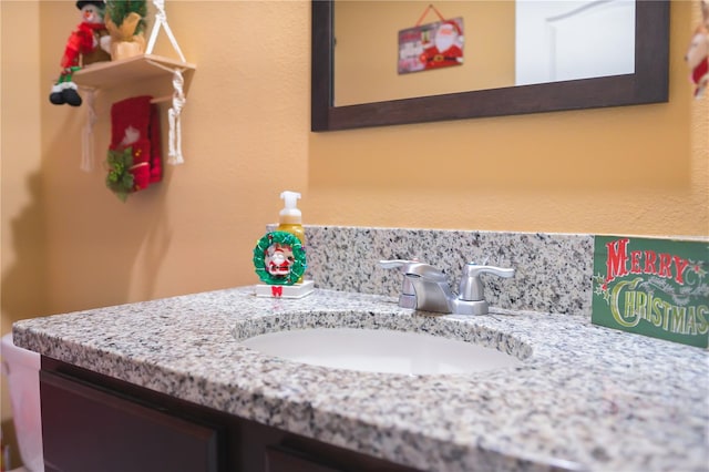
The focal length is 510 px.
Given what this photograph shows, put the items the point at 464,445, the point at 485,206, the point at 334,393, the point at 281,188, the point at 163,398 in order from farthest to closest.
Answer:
the point at 281,188 > the point at 485,206 > the point at 163,398 > the point at 334,393 > the point at 464,445

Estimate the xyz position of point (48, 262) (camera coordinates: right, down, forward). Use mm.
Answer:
(-1083, 92, 1794)

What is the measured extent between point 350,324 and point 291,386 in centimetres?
36

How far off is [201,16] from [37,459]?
124cm

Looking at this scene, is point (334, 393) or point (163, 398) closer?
point (334, 393)

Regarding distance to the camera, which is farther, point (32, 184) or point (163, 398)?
point (32, 184)

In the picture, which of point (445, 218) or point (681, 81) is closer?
point (681, 81)

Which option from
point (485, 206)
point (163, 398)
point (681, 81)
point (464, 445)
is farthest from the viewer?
point (485, 206)

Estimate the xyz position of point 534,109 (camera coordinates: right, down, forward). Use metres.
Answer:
(0.29, -0.20, 0.81)

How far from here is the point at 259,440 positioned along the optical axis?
480 millimetres

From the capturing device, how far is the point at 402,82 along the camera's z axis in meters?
0.96

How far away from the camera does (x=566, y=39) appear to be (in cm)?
81

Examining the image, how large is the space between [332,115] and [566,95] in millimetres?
445

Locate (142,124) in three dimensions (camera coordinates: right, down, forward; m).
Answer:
(-0.56, -0.29, 1.34)

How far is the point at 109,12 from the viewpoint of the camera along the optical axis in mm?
1308

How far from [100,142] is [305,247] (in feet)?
3.06

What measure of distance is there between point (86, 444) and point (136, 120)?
0.95 metres

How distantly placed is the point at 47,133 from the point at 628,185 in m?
1.80

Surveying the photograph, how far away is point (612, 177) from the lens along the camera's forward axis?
765 mm

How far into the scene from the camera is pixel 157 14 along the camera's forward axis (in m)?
1.26

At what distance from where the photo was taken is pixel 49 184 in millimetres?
1764

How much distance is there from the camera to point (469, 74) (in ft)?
2.93

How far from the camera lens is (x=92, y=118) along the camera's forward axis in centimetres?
150
